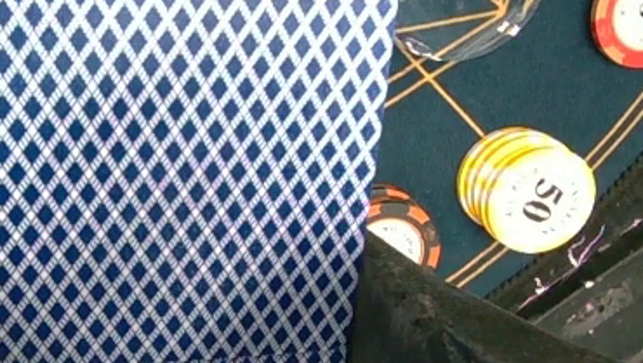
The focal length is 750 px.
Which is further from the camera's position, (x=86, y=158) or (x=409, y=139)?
(x=409, y=139)

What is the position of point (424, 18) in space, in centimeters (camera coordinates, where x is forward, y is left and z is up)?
(26.3, -3.4, 5.6)

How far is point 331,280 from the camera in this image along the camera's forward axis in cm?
12.1

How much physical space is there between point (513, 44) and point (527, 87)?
0.018 m

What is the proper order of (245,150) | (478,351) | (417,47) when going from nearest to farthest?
(478,351)
(245,150)
(417,47)

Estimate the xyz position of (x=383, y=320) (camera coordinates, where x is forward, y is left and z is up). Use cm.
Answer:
(10.8, -0.8, -1.9)

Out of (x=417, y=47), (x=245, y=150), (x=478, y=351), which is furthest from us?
(x=417, y=47)

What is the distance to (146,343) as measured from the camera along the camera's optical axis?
0.113 meters

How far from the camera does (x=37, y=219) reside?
100 millimetres

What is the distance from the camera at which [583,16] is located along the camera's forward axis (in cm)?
28.4

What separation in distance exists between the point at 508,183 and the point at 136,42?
20.6cm

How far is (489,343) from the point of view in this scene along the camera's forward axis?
90 mm

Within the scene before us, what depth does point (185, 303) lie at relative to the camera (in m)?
0.113

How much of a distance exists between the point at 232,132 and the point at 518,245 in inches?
8.05

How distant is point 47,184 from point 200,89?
2.5 centimetres

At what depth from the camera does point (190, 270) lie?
11.1cm

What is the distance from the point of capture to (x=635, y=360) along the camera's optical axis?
1.178 feet

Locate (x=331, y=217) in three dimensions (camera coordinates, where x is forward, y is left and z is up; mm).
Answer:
(116, -1, -5)

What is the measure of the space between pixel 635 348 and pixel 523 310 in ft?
0.196

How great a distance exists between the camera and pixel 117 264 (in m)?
0.107

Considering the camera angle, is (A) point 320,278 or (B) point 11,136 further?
(A) point 320,278

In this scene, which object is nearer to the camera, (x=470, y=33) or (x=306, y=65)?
(x=306, y=65)

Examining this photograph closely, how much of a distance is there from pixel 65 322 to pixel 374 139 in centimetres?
5.3
